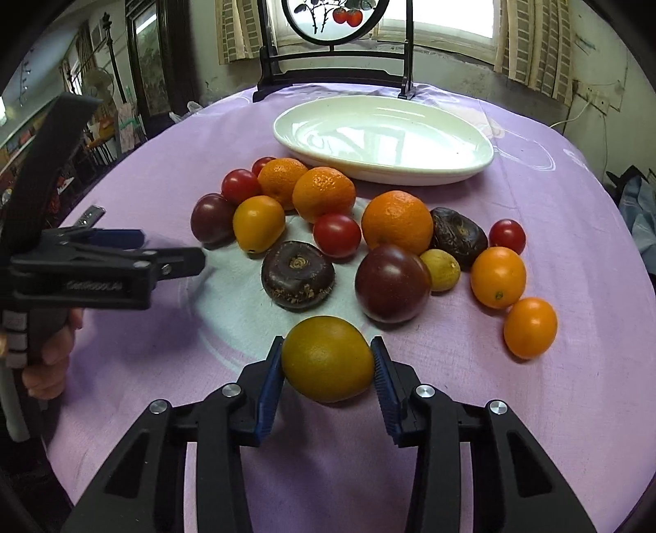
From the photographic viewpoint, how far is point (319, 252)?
0.154 meters

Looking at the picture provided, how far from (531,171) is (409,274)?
300 millimetres

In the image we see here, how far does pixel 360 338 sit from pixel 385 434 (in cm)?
5.1

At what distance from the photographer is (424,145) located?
0.861 ft

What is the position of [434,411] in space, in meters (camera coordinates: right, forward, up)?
(0.032, 0.064, -0.040)

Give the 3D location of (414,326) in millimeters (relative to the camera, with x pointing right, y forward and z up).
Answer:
(48, 136, -27)

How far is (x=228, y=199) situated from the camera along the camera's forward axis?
171mm

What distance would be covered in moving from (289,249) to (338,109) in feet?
0.963

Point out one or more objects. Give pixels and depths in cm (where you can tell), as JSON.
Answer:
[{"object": "empty white oval dish", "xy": [385, 137], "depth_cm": 27.6}, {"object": "round painted screen", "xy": [334, 16]}, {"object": "yellow-green fruit", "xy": [328, 358], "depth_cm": 9.5}]

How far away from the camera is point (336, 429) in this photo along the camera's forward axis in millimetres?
106

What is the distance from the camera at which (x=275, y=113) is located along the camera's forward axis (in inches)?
14.65

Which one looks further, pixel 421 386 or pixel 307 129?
pixel 307 129

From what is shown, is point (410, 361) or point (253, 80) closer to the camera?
point (410, 361)

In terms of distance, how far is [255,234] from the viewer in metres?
0.160

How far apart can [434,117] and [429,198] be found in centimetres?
19.8

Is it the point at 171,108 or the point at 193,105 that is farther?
the point at 171,108

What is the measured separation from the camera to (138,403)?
111mm

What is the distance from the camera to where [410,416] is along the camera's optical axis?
6.7cm
